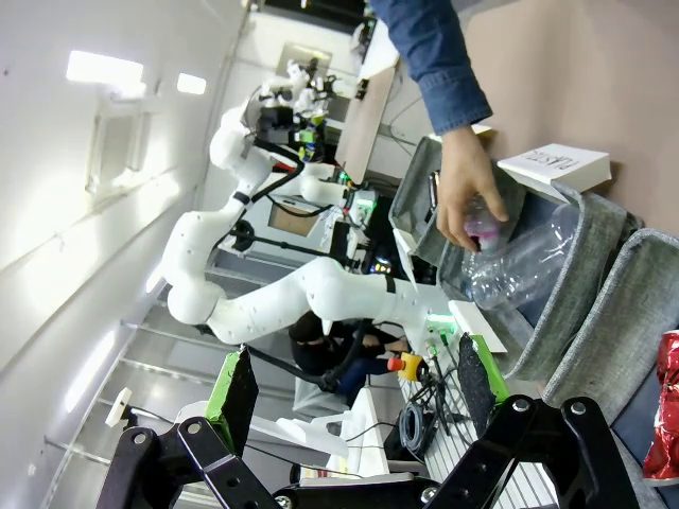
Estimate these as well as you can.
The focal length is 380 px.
From this vantage point, how far off is the point at <631, 420>?
Its depth is about 0.281m.
What's the distance from my viewpoint to the point at <351, 459>?
Estimated at 1.101m.
what depth is the point at <88, 440> at
Roughly 2.603m.
Pick the nearer of the point at <42, 30> and the point at <46, 261>.
The point at <42, 30> is nearer the lens.
The point at <351, 459> to the point at <631, 420>, how far?
Approximately 0.973m.
Give me the depth of the point at <433, 438>.
Depth: 0.905m.
Straight-line distance, the point at <46, 261> to the point at <88, 440>?
About 1.619m.
Is the point at <416, 322> at less than 0.4m from the camera? Write 1 for yes and 0 for no.
0
